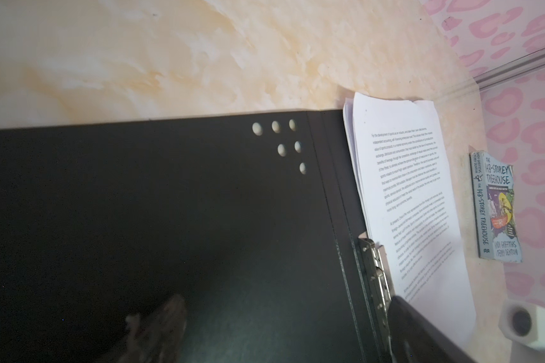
- what move, relative to the hand itself, reaches the paper sheet at pixel (400,161)
- right 13.8 cm, up 0.1 cm, forward 16.8 cm
- How far must the end effector move forward until its tips are level with the metal clip?
- 7.5 cm
- Which way to the metal clip from the tool tip, left or right?
- right
